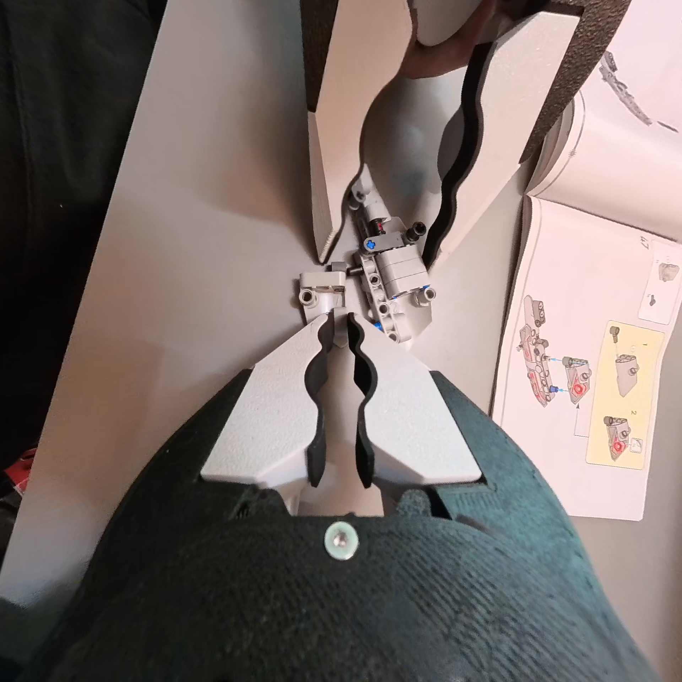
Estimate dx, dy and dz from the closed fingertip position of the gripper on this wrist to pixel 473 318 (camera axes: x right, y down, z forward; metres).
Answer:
(0.081, 0.001, 0.022)

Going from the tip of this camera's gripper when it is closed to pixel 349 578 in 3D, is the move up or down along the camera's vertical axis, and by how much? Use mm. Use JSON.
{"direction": "down", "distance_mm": 52}

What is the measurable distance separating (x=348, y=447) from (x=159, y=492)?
111 mm

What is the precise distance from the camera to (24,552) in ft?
0.42

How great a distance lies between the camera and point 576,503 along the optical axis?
186 mm

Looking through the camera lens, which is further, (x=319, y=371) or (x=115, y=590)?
(x=319, y=371)

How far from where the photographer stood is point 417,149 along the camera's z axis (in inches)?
6.61

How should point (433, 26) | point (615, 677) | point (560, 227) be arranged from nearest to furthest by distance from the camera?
point (615, 677) < point (433, 26) < point (560, 227)

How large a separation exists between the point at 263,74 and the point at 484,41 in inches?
4.24

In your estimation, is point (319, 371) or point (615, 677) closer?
point (615, 677)

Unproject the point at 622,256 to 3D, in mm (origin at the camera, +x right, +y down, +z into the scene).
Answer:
(185, -56, 188)

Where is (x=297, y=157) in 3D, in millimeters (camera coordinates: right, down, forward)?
(-24, -99, 155)

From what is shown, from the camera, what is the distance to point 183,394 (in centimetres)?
14.3

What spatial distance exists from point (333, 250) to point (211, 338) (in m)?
0.08

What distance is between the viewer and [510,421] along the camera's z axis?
177mm

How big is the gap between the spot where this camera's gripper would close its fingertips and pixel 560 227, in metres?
0.15

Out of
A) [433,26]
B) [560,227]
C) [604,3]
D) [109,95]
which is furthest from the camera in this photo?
[560,227]

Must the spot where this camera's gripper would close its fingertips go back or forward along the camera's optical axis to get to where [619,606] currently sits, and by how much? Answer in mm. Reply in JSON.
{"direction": "forward", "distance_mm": 40}

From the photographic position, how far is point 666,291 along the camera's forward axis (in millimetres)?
195

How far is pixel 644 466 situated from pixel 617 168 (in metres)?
0.20

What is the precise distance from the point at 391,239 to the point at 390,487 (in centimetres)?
12.0

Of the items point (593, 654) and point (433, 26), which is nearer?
point (593, 654)

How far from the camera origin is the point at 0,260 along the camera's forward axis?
0.12 m

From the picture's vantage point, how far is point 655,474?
0.20m

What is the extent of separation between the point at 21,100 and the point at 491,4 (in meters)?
0.20

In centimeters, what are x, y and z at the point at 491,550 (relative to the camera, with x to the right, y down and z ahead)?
(2.5, 3.6, 4.9)

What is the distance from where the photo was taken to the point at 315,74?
0.10 meters
